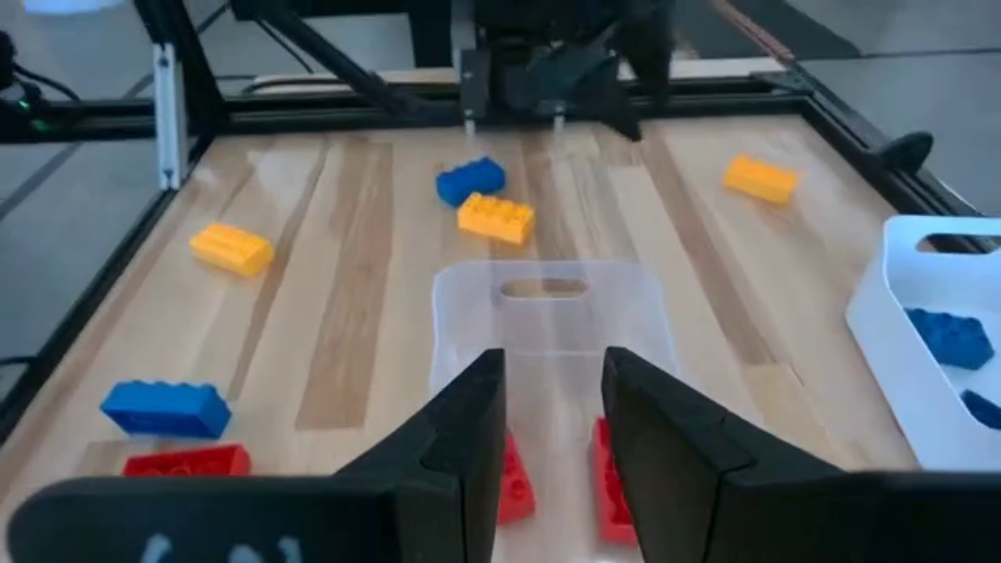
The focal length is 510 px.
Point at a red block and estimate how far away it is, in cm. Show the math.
Position in the image: (224, 460)
Edge pixels: (127, 462), (249, 459)
Span in the image = sqrt((249 - 127)^2 + (462 - 459)^2) = 122 px
Real span ≈ 6.8 cm
Distance from the camera = focal length * real span / span in the image = 510 * 6.8 / 122 = 28.4 cm
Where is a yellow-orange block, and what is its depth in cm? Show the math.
Position in the image: (227, 244)
Edge pixels: (198, 236), (270, 262)
Span in the image = sqrt((270 - 198)^2 + (262 - 236)^2) = 77 px
Real span ≈ 6.7 cm
Distance from the camera = focal length * real span / span in the image = 510 * 6.7 / 77 = 44.4 cm
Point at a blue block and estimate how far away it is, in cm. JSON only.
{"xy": [165, 408], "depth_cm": 30.7}
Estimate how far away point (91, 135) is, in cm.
59.7
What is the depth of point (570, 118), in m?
0.627
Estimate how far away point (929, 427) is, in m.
0.298
